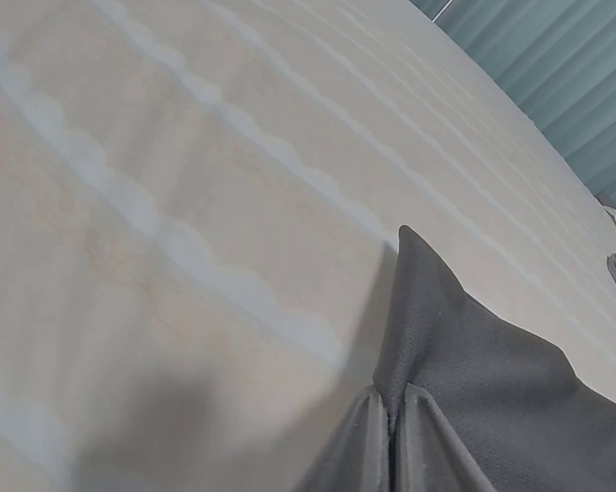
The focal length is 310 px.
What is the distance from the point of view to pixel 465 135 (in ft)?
1.093

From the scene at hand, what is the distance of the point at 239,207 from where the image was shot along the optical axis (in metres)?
0.133

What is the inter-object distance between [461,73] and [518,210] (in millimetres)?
463

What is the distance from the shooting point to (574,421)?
144 millimetres

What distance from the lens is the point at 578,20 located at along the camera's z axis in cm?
80.7

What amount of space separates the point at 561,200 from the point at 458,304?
54.5 centimetres

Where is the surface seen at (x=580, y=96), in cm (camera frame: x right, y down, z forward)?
(123.7, -72.7, 99.5)

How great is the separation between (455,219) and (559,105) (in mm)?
1521

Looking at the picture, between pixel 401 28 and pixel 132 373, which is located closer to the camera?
pixel 132 373

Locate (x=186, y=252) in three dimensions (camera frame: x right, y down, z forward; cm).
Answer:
(-4.4, 0.3, 11.3)

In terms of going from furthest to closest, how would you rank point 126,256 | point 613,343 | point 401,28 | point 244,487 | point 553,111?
point 553,111 > point 401,28 > point 613,343 > point 126,256 > point 244,487

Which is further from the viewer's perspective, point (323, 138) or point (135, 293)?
point (323, 138)

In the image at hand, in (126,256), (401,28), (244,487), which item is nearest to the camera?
(244,487)

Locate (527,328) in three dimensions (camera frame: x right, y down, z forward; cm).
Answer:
(15.8, 6.4, 18.7)

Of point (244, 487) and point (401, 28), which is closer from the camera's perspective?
point (244, 487)

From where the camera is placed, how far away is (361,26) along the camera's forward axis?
36.1 cm

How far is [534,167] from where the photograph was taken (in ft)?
1.552

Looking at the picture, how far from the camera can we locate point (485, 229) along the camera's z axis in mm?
231

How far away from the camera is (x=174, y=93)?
14.4 centimetres

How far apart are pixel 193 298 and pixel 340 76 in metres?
0.217

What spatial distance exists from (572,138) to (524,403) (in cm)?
166.9

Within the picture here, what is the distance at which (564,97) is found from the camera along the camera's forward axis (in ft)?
3.428

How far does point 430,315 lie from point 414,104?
252 mm
